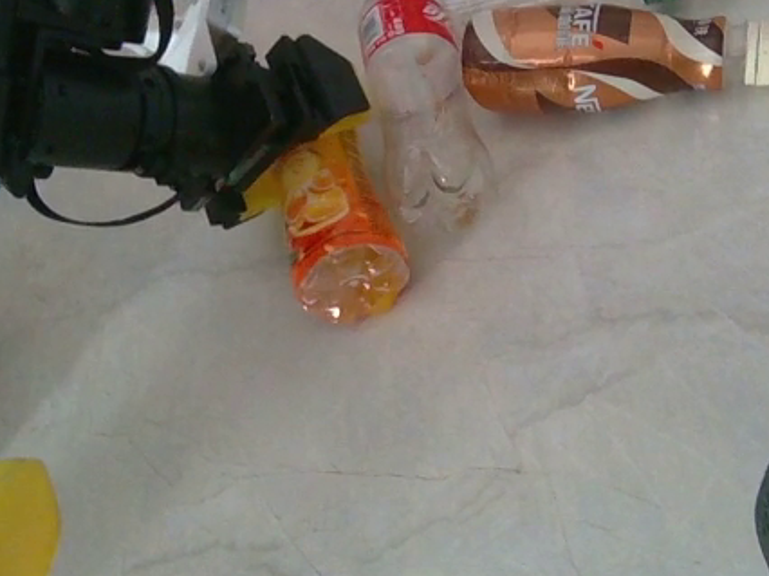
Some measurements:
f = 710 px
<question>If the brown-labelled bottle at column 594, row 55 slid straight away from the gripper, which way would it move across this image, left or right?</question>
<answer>right</answer>
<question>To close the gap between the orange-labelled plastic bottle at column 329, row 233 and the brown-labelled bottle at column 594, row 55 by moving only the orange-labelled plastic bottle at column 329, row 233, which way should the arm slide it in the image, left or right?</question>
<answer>right</answer>
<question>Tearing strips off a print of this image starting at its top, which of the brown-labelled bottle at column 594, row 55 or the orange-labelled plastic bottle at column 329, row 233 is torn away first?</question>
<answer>the brown-labelled bottle</answer>
